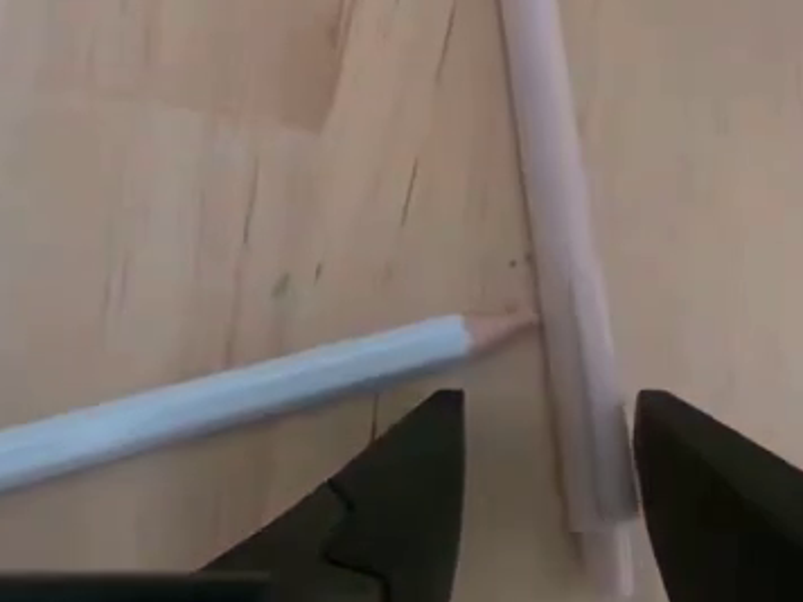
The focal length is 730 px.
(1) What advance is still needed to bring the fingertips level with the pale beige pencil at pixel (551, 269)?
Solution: Roughly 1.3cm.
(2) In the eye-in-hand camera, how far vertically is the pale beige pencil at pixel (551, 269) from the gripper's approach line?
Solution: Should be 1.9cm up.
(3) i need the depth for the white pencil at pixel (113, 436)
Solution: Looks like 9.3cm.
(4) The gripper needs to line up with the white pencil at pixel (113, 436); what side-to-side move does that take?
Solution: Maybe 5.9cm left.
